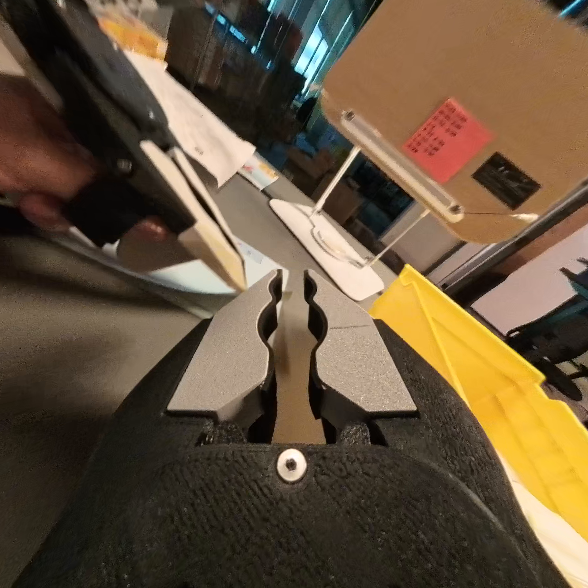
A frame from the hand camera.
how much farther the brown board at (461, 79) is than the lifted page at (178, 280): 120 mm
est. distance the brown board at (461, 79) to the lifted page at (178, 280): 420 mm
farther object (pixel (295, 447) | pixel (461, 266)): pixel (461, 266)
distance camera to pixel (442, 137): 327 mm
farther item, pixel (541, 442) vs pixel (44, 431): pixel (541, 442)
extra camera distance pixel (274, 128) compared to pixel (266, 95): 668 mm
